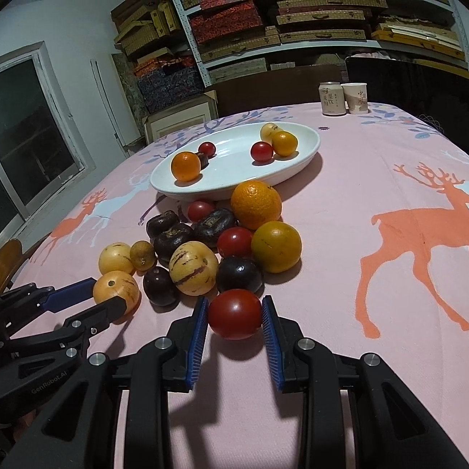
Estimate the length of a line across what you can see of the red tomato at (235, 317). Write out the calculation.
Actual span: about 2.9 cm
Endpoints: (235, 288), (235, 340)
Span in the image = 340 - 288 = 52 px
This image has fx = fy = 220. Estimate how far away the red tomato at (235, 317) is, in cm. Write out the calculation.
Depth = focal length * actual span / span in the image = 220 * 2.9 / 52 = 12.3 cm
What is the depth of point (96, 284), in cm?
17.1
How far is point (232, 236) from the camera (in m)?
0.173
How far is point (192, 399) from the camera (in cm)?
11.0
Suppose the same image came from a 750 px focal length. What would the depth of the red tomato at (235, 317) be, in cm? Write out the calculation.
Depth = focal length * actual span / span in the image = 750 * 2.9 / 52 = 41.8 cm
